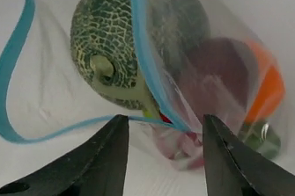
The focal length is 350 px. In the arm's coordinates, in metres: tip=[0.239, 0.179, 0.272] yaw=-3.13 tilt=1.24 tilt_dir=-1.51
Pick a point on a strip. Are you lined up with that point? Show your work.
Strip: at (2, 89)
Where the gripper would land if lowered straight down: (196, 172)
Offset right in the image ≈ -0.257 m
Offset up in the image ≈ 0.107 m
Image right, in the arm's axes = (cos(yaw), sin(yaw)) = (cos(-3.13), sin(-3.13)) = (-1.000, -0.012)
Image up, in the arm's axes = (-sin(yaw), cos(yaw)) = (0.012, -1.000)
Move = offset right × image right + offset up × image up = -0.257 × (-1.000, -0.012) + 0.107 × (0.012, -1.000) = (0.258, -0.104) m
Goal = tip + move = (0.239, 0.179) + (0.258, -0.104) = (0.497, 0.075) m
Distance to move = √(0.258² + (-0.104)²) = 0.278 m
Lined up (within 0.02 m)? 0.278 ≥ 0.02, so no
